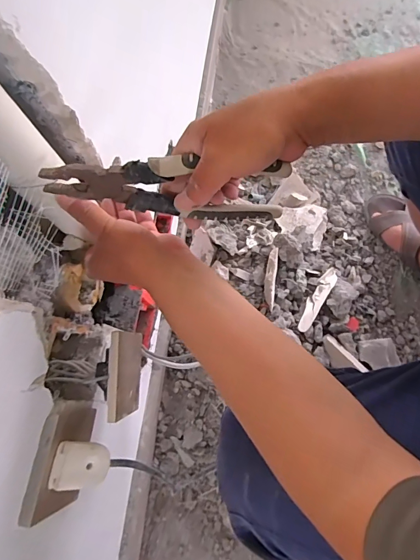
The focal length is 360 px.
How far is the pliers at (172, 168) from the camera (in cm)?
30.2
